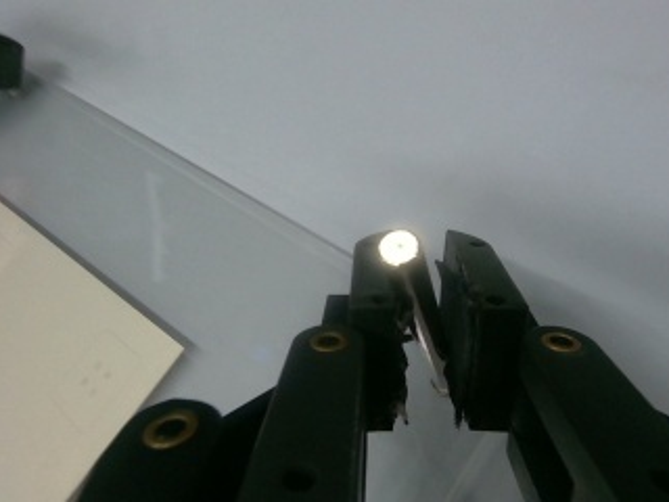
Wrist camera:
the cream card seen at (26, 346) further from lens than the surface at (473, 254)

Yes

